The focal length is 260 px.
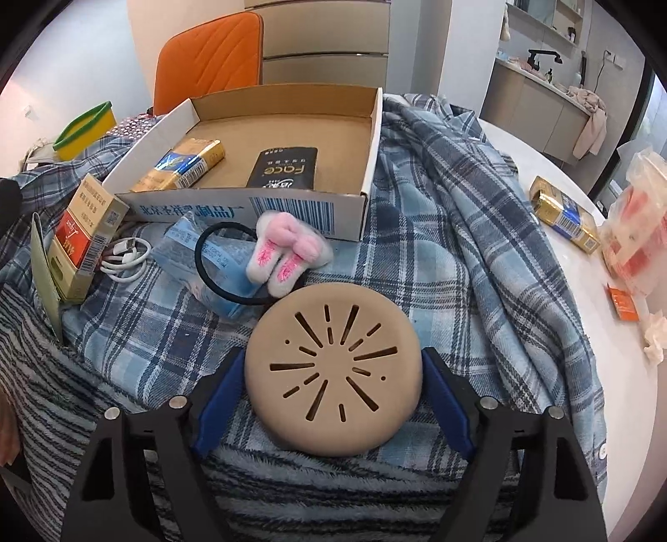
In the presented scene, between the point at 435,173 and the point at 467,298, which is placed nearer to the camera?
the point at 467,298

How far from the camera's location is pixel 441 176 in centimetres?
17.5

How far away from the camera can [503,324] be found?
115 millimetres

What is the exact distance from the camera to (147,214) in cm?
16.3

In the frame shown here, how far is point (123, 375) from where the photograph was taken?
0.349 feet

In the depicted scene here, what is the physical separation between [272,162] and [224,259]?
0.095 metres

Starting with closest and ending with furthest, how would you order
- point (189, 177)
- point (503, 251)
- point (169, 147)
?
point (503, 251) < point (189, 177) < point (169, 147)

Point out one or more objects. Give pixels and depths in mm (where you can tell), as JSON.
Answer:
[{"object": "hair tie", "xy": [225, 267]}, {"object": "box", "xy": [292, 129], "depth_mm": 228}, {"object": "blanket", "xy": [325, 480], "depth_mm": 73}, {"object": "shirt", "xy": [450, 234], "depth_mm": 161}, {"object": "disc", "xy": [334, 371], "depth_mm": 103}]

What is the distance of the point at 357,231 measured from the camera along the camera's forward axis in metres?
0.148

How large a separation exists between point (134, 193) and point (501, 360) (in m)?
0.262

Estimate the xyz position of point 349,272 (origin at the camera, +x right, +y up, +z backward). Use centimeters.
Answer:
(1.0, 0.5, -14.8)

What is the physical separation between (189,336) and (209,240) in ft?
0.183

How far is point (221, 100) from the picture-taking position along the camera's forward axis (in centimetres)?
23.5

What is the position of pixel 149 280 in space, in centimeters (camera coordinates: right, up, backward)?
(-12.8, 0.1, -14.4)

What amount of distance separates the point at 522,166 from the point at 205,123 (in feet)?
1.340

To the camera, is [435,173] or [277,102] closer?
[435,173]

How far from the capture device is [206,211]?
15.0 centimetres

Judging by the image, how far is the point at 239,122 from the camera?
246 millimetres
